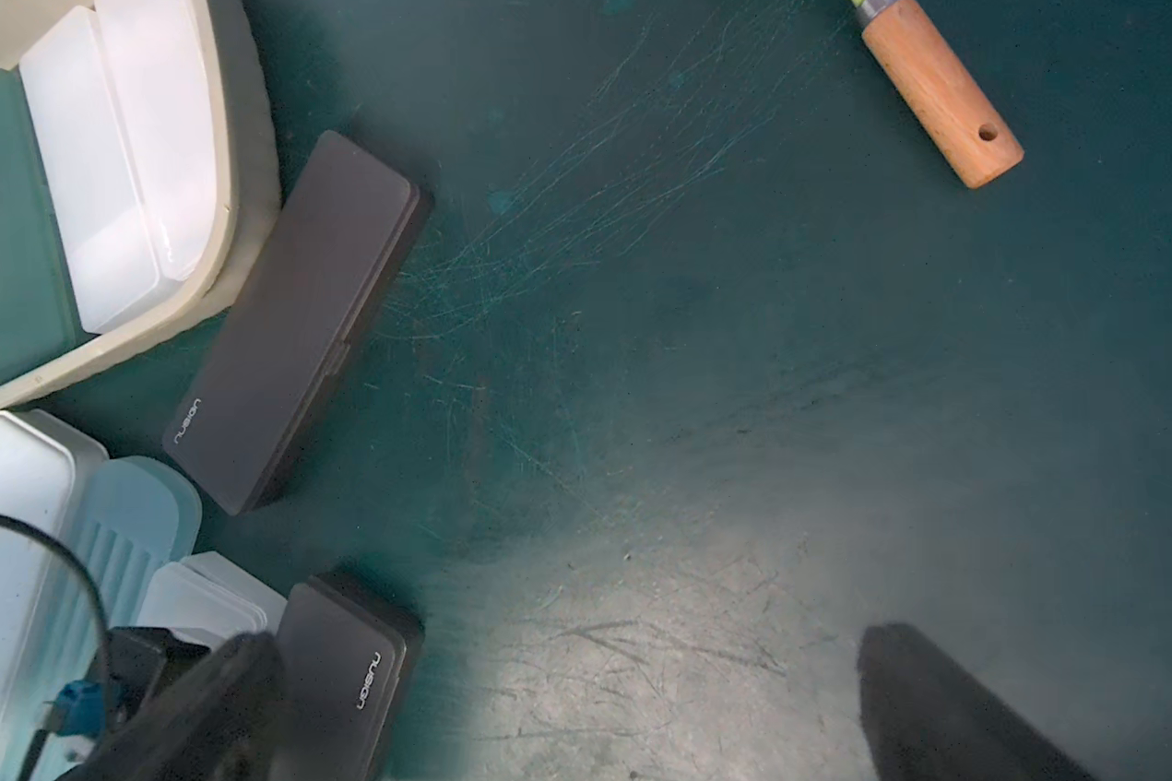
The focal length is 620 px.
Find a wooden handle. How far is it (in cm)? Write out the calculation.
Location: (961, 120)
Opposite edges: (883, 10), (999, 174)
Size in pixels = √((999 - 883)² + (174 - 10)²) = 201 px
Real size ≈ 8.0 cm
Depth = focal length × real size / size in pixels = 620 × 8.0 / 201 = 24.7 cm
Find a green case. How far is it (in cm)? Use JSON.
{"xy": [15, 263], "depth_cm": 39.6}
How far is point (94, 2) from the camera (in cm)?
40.8
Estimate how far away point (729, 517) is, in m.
0.289
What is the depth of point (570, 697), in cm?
30.1
